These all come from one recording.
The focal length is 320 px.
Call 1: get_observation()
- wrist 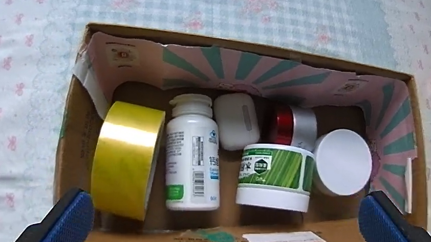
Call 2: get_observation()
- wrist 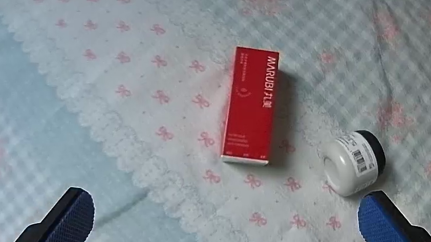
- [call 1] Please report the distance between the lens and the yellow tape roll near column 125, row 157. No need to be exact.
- 21 cm.
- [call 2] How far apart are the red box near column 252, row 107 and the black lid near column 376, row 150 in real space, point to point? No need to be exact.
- 12 cm.
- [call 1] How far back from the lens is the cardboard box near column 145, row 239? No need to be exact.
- 23 cm.
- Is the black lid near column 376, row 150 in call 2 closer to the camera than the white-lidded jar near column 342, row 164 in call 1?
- Yes.
